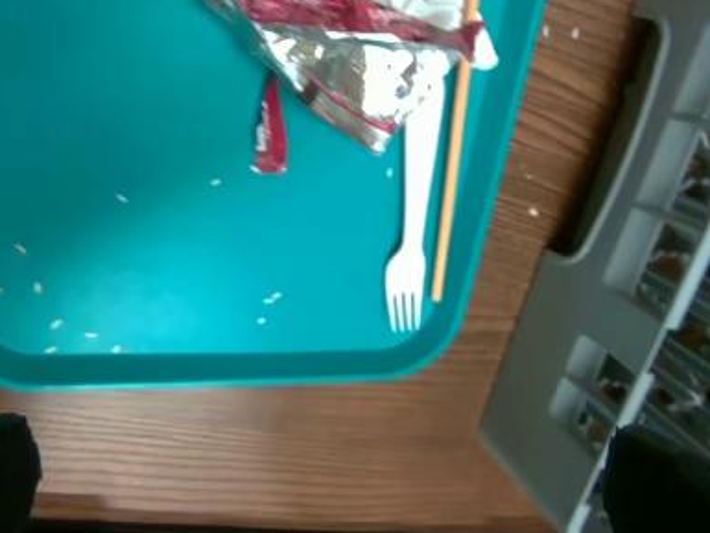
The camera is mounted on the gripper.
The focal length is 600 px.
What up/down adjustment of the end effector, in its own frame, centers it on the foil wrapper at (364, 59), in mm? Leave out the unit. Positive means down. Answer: -20
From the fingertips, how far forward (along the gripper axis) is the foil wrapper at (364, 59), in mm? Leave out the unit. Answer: 231
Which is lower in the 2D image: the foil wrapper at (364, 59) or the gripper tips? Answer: the gripper tips
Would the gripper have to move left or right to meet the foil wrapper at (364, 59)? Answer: right
